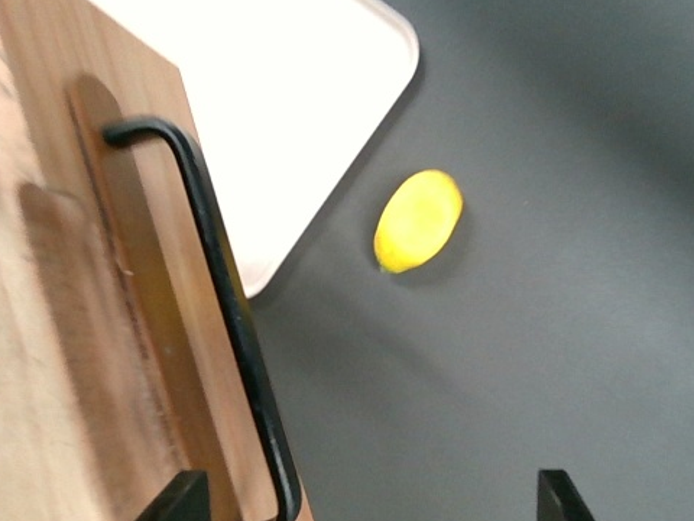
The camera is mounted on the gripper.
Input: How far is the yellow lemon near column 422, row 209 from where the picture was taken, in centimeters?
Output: 41.5 cm
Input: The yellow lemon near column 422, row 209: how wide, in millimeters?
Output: 53 mm
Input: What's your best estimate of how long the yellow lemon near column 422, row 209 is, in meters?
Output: 0.086 m
